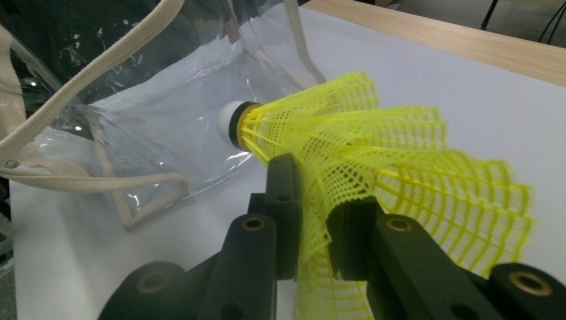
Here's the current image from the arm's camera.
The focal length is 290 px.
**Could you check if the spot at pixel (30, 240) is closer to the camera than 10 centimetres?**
No

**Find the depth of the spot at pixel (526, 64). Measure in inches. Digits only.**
13.3

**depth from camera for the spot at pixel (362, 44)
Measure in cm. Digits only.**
39.2

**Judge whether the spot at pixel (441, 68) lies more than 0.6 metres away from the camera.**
No

